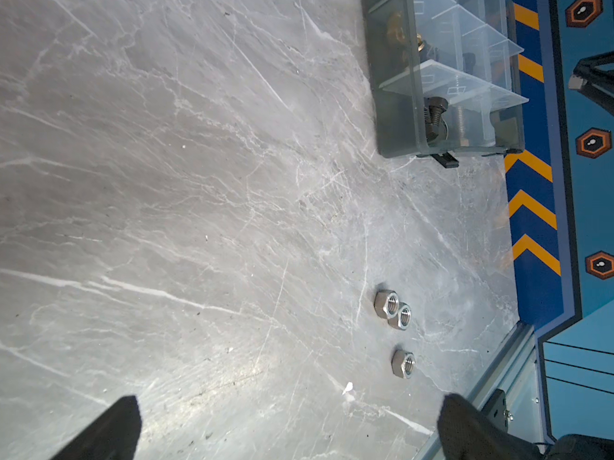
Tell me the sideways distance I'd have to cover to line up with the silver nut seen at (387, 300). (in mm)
88mm right
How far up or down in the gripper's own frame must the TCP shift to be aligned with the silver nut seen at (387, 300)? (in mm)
91mm down
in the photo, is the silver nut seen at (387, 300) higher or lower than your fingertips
higher
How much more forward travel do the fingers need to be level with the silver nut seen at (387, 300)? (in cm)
17.0cm
